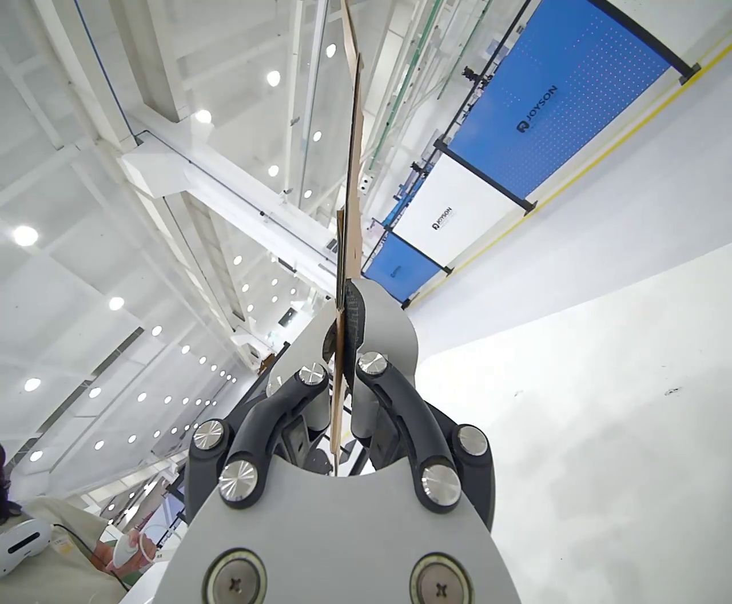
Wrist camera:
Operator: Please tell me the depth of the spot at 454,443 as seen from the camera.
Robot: The spot at 454,443 sits about 7.0 cm away.
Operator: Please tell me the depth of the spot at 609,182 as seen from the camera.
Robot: The spot at 609,182 sits about 163.6 cm away.
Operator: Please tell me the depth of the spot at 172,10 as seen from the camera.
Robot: The spot at 172,10 sits about 201.9 cm away.
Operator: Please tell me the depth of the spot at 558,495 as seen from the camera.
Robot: The spot at 558,495 sits about 22.5 cm away.
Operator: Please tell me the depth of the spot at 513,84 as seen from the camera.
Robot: The spot at 513,84 sits about 195.7 cm away.
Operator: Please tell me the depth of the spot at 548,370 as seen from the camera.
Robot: The spot at 548,370 sits about 32.9 cm away.
